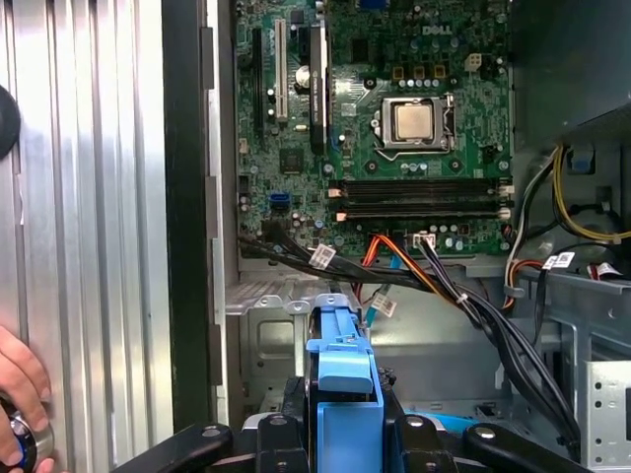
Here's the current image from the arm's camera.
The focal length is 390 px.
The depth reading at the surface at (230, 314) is 21 cm.
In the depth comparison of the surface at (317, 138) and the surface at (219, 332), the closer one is the surface at (219, 332).
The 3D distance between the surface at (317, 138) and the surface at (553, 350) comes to 29 cm.
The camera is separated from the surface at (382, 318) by 37 cm.
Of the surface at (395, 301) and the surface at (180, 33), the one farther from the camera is the surface at (395, 301).
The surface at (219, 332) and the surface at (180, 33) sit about 15 cm from each other.
